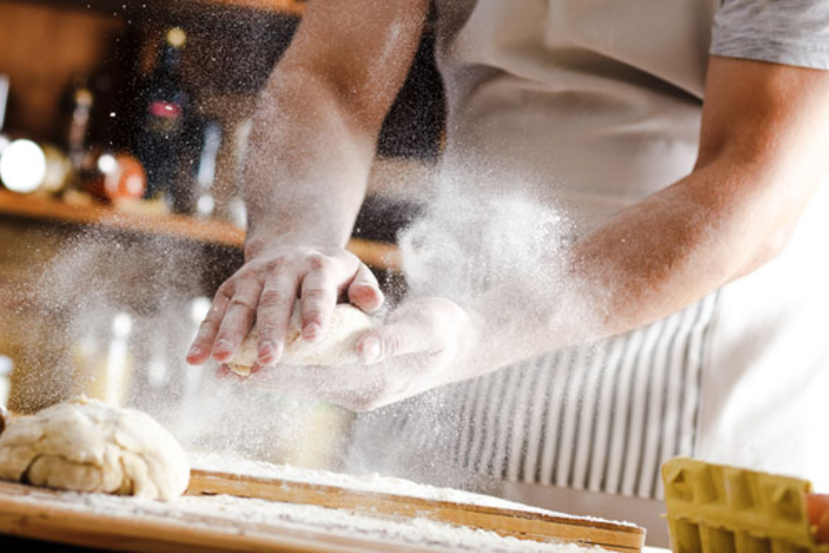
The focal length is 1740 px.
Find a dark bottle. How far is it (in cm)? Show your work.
Location: (165, 119)
Edges: (159, 197), (172, 28)
Apparent span = √((172 - 159)² + (197 - 28)²) = 169 px
True span ≈ 27.1 cm
Depth = focal length × true span / apparent span = 1740 × 27.1 / 169 = 279.0 cm
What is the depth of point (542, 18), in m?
2.100
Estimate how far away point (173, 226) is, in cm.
263.3
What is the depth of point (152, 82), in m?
2.834
